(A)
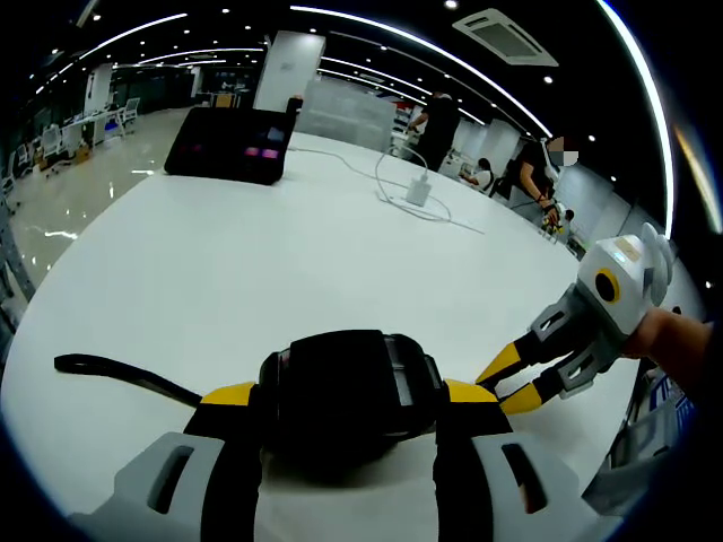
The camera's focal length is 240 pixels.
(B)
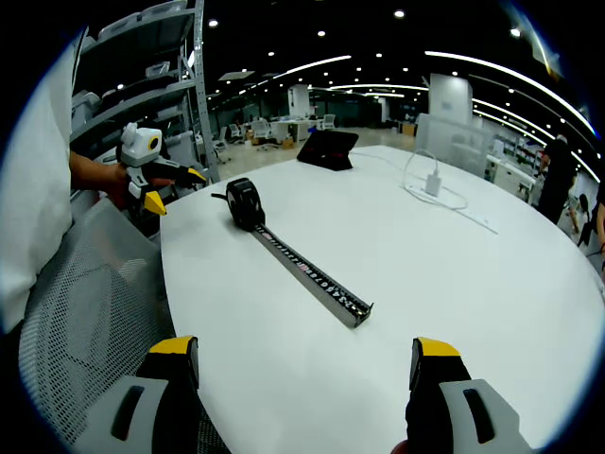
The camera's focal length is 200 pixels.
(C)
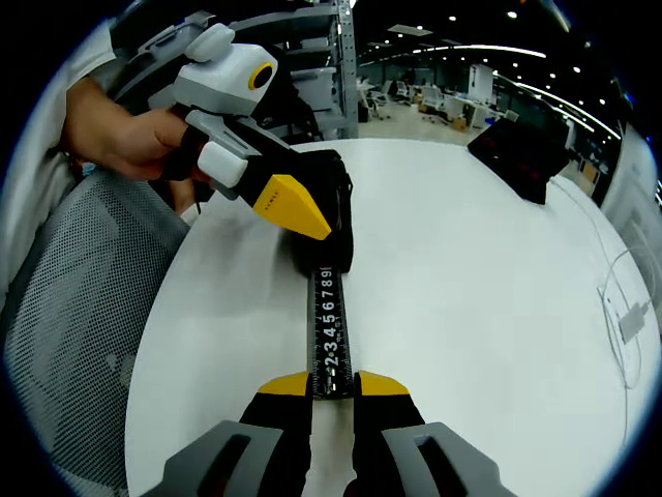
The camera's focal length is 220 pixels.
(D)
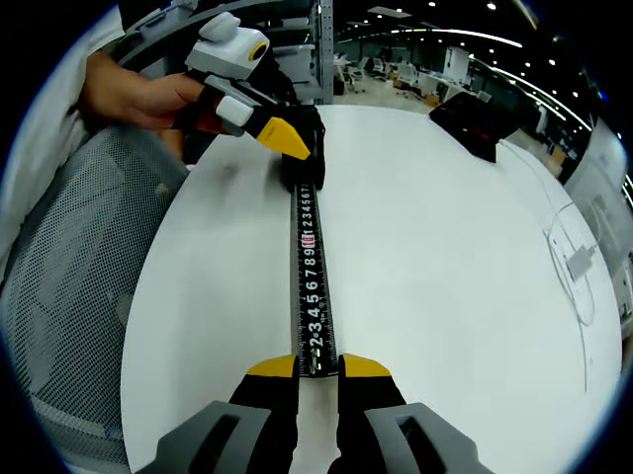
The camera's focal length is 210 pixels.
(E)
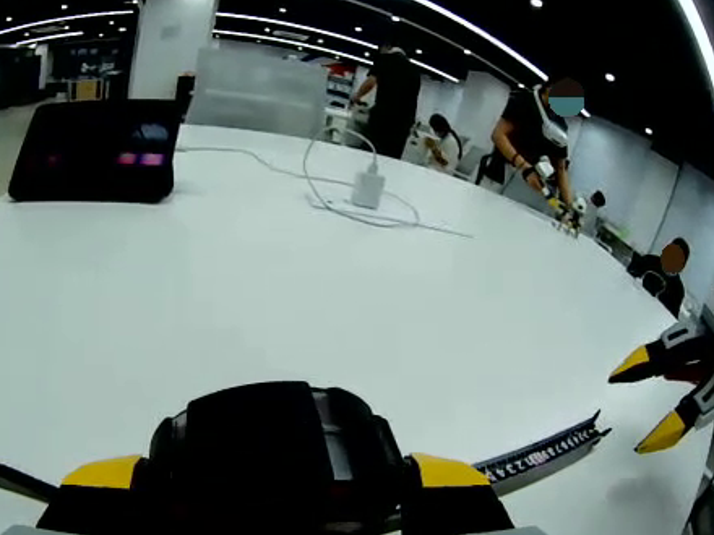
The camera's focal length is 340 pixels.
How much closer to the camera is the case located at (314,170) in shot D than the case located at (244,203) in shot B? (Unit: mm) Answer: 119 millimetres
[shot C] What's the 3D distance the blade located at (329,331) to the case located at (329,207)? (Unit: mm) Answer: 86 millimetres
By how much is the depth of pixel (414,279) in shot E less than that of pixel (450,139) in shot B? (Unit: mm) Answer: 446 millimetres
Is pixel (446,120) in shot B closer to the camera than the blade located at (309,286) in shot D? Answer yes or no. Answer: no
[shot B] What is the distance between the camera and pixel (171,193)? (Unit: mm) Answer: 845 millimetres
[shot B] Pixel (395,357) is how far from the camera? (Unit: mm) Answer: 157 millimetres
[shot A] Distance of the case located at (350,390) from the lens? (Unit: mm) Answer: 75 millimetres
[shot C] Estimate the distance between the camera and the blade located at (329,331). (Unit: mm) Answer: 126 millimetres
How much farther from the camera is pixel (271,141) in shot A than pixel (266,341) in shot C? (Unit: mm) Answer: 212 millimetres
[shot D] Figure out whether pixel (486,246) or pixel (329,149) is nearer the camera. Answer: pixel (486,246)
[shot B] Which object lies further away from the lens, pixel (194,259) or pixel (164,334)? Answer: pixel (194,259)
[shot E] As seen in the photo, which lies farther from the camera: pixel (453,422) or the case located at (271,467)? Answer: pixel (453,422)
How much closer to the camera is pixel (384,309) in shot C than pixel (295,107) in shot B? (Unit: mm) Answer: 4678 millimetres
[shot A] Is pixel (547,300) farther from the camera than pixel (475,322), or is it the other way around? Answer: pixel (547,300)
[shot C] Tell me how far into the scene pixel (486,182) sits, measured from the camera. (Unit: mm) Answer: 288 millimetres
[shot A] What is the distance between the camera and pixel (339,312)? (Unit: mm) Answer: 216 millimetres
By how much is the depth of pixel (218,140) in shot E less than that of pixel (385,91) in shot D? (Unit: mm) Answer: 2195 millimetres
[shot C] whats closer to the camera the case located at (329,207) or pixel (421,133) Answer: the case located at (329,207)
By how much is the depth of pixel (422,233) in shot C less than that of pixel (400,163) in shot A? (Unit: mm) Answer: 711 millimetres
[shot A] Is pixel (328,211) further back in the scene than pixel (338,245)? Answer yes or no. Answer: yes
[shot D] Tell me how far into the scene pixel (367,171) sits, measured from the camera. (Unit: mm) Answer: 248 millimetres
